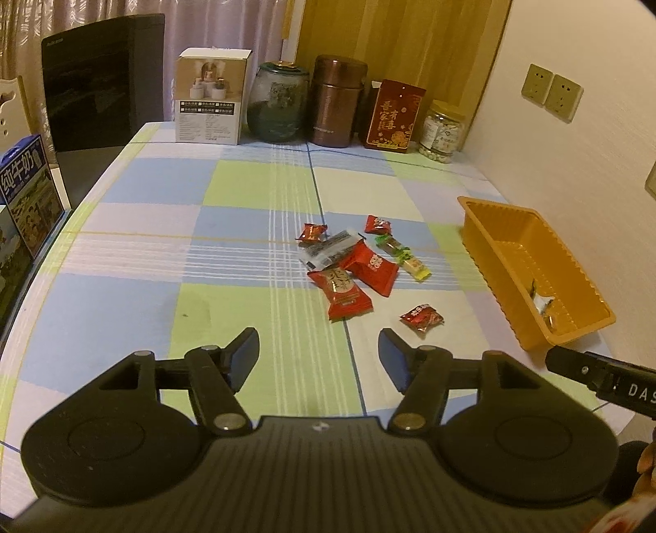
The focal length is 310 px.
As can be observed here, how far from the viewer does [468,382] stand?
85 millimetres

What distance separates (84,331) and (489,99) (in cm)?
94.3

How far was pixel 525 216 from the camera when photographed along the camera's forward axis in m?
0.463

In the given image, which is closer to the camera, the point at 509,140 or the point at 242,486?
the point at 242,486

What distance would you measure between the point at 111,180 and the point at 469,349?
23.08 inches

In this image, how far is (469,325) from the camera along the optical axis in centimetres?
33.5

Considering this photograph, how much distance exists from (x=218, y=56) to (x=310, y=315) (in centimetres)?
47.0

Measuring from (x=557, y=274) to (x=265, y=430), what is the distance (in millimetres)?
546

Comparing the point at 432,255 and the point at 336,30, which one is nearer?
the point at 432,255

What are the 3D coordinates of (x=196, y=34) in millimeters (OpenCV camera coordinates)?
(-582, -1067, 1070)

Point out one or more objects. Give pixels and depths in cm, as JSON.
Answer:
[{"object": "silver-black wrapper", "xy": [330, 252], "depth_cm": 35.9}, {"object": "bench", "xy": [245, 197], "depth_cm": 44.6}]

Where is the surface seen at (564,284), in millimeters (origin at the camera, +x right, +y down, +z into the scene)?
(410, 41, 390)

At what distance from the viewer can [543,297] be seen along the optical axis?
1.293 ft

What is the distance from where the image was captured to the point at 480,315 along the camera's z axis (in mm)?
350

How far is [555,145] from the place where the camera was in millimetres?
459

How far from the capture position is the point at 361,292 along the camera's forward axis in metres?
0.321

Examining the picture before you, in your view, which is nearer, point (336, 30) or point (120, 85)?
point (336, 30)

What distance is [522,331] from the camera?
1.021 ft
